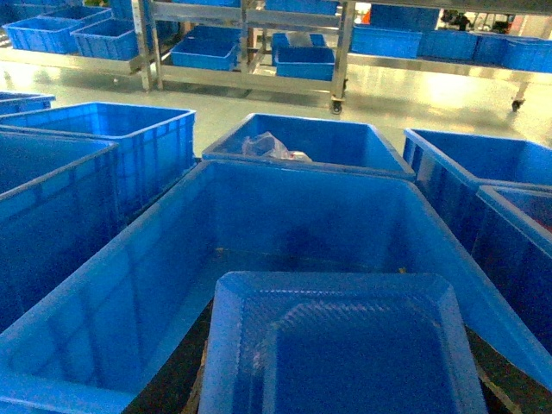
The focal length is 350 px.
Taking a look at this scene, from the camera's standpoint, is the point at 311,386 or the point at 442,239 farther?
the point at 442,239

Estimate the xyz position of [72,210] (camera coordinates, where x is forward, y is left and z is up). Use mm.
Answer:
(482, 296, 7)

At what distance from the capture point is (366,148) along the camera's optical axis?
928 mm

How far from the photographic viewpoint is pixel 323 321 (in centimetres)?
6.7

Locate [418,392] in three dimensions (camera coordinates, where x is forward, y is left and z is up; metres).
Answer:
(0.061, -0.024, -0.032)

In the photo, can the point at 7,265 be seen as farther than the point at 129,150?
No

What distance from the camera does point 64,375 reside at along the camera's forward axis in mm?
228

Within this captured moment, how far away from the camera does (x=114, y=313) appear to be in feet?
0.935

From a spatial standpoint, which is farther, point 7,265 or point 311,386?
point 7,265

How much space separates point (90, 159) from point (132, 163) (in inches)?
6.40

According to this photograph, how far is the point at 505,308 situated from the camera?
0.254m

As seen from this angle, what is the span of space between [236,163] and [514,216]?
1.261 feet

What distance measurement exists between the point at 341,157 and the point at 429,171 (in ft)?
0.962

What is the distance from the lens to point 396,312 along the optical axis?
6.8 centimetres

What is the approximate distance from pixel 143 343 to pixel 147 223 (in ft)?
0.401

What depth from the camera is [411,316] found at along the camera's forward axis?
0.220 feet

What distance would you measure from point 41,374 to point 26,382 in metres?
0.049

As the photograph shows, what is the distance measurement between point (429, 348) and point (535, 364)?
8.03 inches

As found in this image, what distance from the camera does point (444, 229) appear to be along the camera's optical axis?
0.373 metres

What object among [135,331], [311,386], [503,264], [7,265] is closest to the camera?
[311,386]

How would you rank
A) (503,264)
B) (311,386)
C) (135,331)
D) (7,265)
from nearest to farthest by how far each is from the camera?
(311,386) → (135,331) → (7,265) → (503,264)

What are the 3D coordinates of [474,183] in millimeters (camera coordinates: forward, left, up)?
(536, -298, 49)

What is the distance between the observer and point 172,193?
406 millimetres
